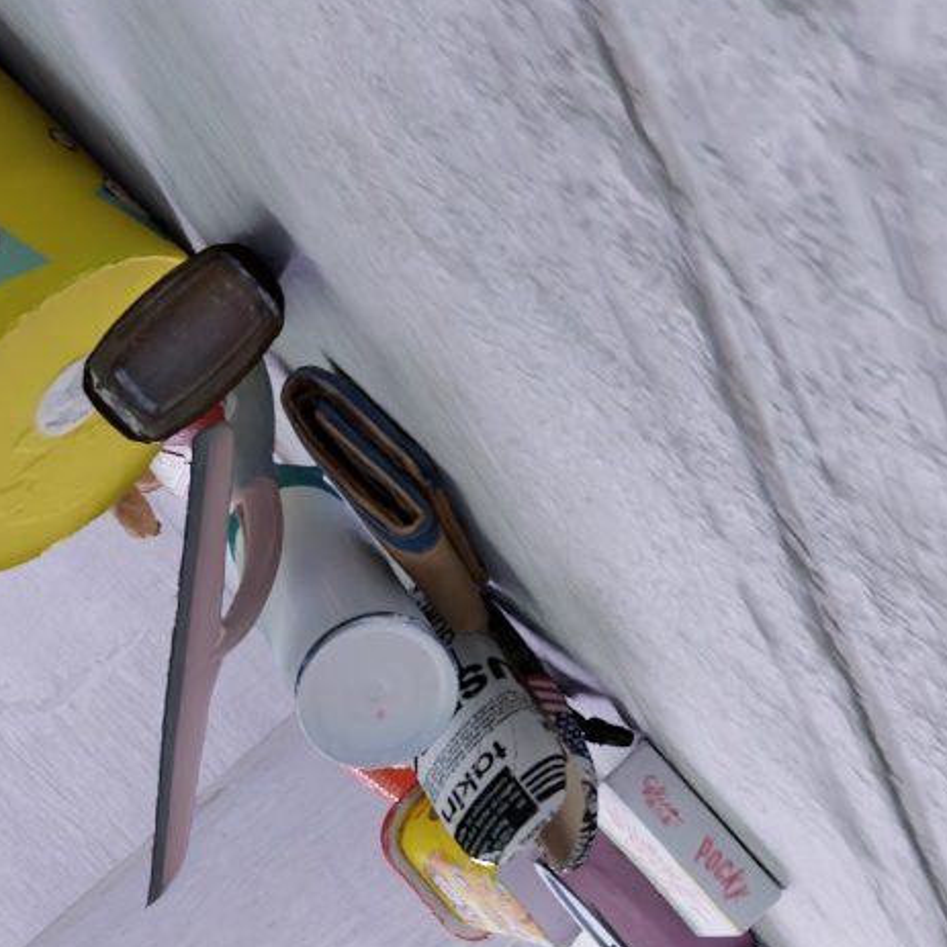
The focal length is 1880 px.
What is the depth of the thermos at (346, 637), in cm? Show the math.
Edges: (278, 469), (458, 707)
True span parallel to the image plane ≈ 13.3 cm
Span in the image = √((458 − 278)² + (707 − 469)²) = 298 px
Distance from the camera = focal length × true span ÷ span in the image = 1880 × 13.3 ÷ 298 = 83.9 cm
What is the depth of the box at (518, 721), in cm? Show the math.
Edges: (449, 642), (588, 849)
True span parallel to the image plane ≈ 10.9 cm
Span in the image = √((588 − 449)² + (849 − 642)²) = 249 px
Distance from the camera = focal length × true span ÷ span in the image = 1880 × 10.9 ÷ 249 = 82.3 cm
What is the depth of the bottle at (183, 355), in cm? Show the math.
Edges: (266, 261), (106, 421)
True span parallel to the image plane ≈ 8.6 cm
Span in the image = √((266 − 106)² + (421 − 261)²) = 226 px
Distance from the camera = focal length × true span ÷ span in the image = 1880 × 8.6 ÷ 226 = 71.5 cm
